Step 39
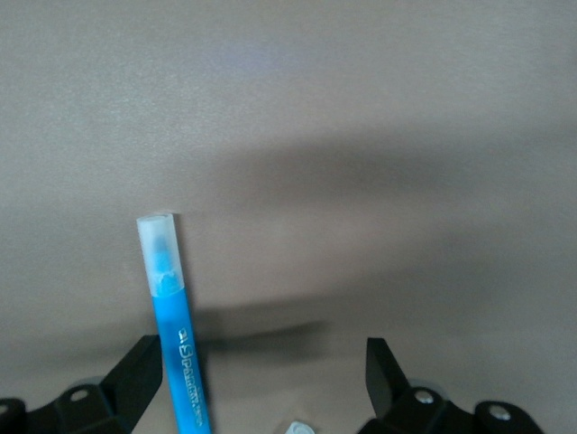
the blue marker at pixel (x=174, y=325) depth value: 162 millimeters
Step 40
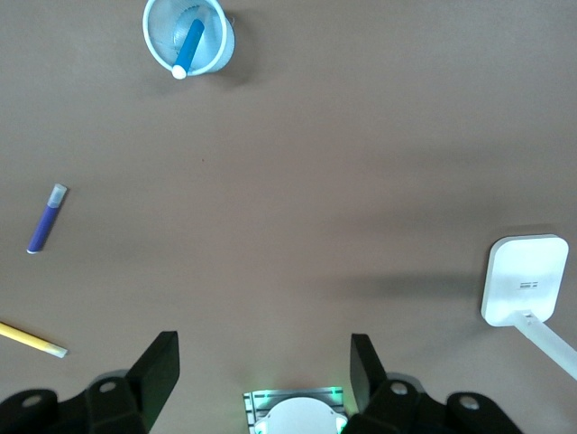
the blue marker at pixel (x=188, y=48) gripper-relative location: Left 103 millimeters, up 225 millimeters and forward 262 millimeters
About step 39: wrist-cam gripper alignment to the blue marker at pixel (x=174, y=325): Left 43 millimeters and up 10 millimeters
